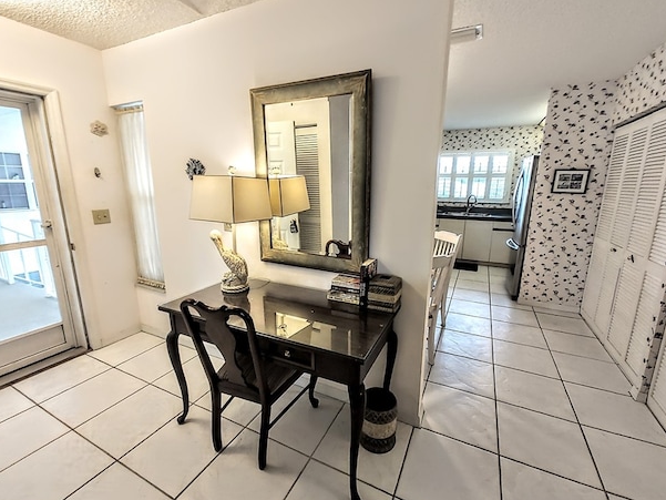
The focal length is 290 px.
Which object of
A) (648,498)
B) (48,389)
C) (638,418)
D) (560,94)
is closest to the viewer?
(648,498)

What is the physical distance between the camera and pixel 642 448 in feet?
5.19

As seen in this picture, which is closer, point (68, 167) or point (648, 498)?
point (648, 498)

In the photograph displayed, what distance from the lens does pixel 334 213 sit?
1.72 metres

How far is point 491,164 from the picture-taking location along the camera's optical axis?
5.38 m

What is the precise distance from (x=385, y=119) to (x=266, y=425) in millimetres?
1642

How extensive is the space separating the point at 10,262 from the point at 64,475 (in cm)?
168

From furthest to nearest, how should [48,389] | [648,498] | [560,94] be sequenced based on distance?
[560,94], [48,389], [648,498]

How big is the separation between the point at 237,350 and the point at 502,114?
15.3 feet

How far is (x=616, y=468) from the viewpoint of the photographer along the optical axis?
1484mm

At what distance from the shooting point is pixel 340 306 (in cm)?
163

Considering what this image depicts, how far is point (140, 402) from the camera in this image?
2.00m

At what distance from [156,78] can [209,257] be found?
1.38m

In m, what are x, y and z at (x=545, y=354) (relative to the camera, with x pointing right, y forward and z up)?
(1.83, 2.46, -0.89)

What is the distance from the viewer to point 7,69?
1.96 metres

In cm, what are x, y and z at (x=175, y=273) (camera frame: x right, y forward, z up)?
(-132, 251, -19)

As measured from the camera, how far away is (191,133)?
2126mm

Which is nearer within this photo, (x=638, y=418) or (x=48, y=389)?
(x=638, y=418)

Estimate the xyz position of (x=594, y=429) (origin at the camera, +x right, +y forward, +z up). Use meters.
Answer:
(1.56, 1.72, -1.07)

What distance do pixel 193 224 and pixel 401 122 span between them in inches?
68.6

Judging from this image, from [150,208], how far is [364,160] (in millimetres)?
2092

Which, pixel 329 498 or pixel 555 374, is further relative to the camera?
pixel 555 374

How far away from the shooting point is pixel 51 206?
2359 mm
